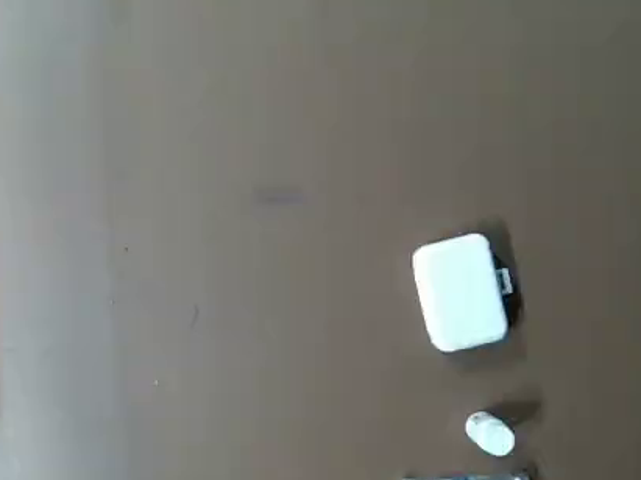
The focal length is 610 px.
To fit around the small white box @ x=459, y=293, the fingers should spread 7.6 cm.
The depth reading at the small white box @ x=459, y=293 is 59.1 cm.
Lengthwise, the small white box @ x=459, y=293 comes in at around 10.7 cm.
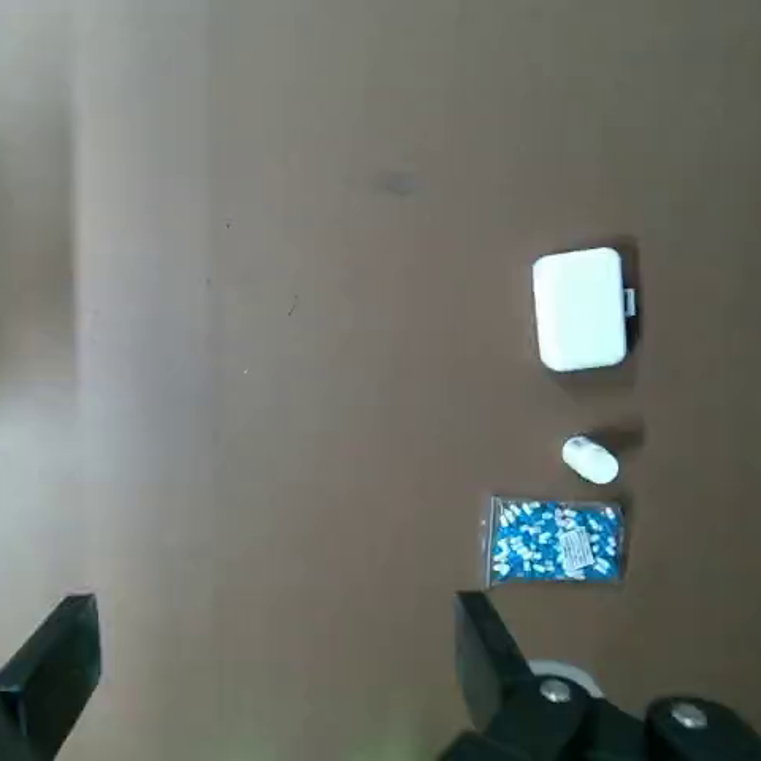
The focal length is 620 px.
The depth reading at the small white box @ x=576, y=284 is 55.8 cm.
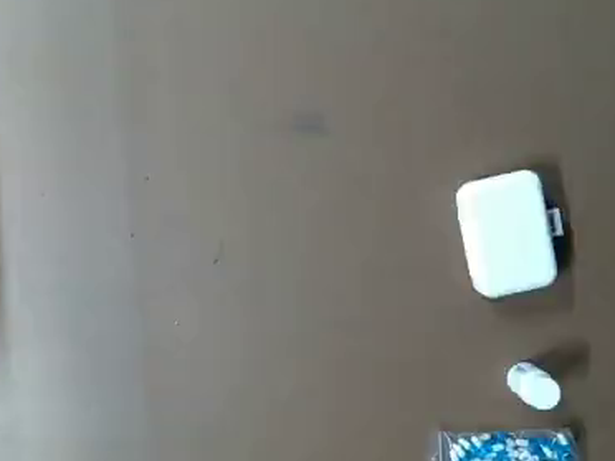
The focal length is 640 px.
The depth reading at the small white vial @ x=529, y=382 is 58.7 cm.
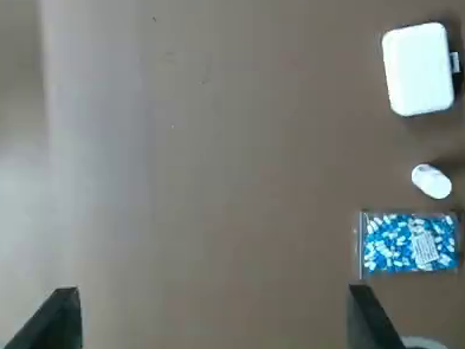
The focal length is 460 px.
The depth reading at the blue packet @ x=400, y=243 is 62.2 cm.
